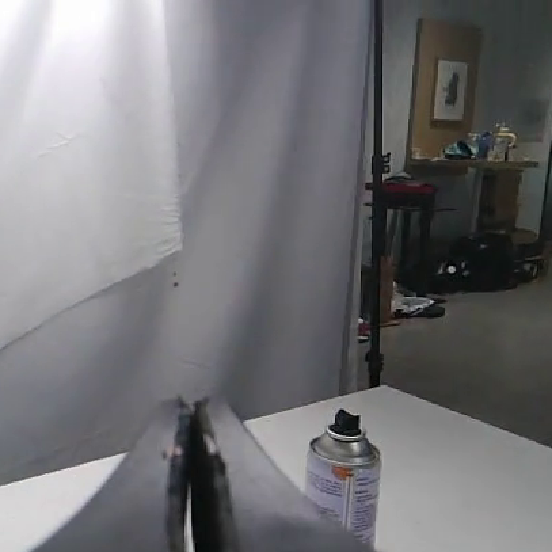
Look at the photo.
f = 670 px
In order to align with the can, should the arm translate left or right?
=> Right
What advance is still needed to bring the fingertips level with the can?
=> 0.352 meters
